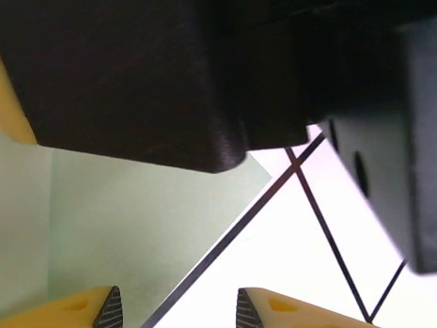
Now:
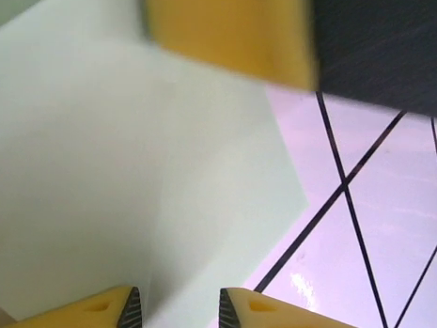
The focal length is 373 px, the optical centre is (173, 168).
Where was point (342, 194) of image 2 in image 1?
[294, 175]
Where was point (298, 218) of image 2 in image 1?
[240, 201]
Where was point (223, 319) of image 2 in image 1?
on the gripper
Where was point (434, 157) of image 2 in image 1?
hidden
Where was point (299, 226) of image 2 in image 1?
[241, 210]
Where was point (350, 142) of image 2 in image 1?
hidden
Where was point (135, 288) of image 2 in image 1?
on the gripper
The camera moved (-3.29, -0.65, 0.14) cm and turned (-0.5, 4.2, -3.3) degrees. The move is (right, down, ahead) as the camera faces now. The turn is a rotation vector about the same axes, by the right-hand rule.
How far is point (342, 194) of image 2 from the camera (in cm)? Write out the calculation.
Same point in image 1: (294, 175)
Lens distortion: small
Corrected for the turn = (294, 175) rotated by (0.5, -4.2, 3.3) degrees = (264, 178)
Parallax in x = 264 - 342 = -78 px
Pixels from centre = 264 - 173 = 91 px
Depth = (focal length × move right - pixels from centre × move ahead) / parallax = (373 × (-3.29) - 91 × 0.14) / (-78) = (-1227.17 - 12.74) / (-78) = -1239.91 / (-78) = 15.9 cm
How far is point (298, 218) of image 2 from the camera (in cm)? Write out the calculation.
Same point in image 1: (240, 201)
Lens distortion: small
Corrected for the turn = (240, 201) rotated by (0.5, -4.2, 3.3) degrees = (210, 200)
Parallax in x = 210 - 298 = -88 px
Pixels from centre = 210 - 173 = 37 px
Depth = (focal length × move right - pixels from centre × move ahead) / parallax = (373 × (-3.29) - 37 × 0.14) / (-88) = (-1227.17 - 5.18) / (-88) = -1232.35 / (-88) = 14.0 cm
